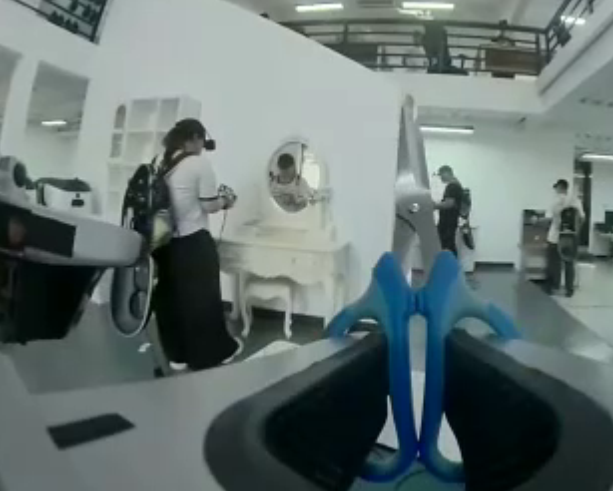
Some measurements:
### Kindly provide the distance between the surface at (342, 154) and the person near (186, 246). A rough figure will do.
4 feet

### How much farther away does the surface at (410, 14) sit than the person near (186, 246)?
(A) 26 feet (B) 13 feet (C) 18 feet (D) 9 feet
(B)

### Measure the surface at (610, 110) to the surface at (410, 14), straight line.
(A) 18 feet (B) 118 feet (C) 34 feet (D) 63 feet
(A)

### quick q: the surface at (138, 146) farther from cam than the surface at (194, 232)?
(A) No (B) Yes
(B)

### In this picture, how far from the camera is the surface at (342, 154)?
(A) 5 feet (B) 8 feet
(B)

### please estimate depth for the surface at (270, 110)
(A) 53 feet (B) 15 feet (C) 29 feet (D) 8 feet
(D)

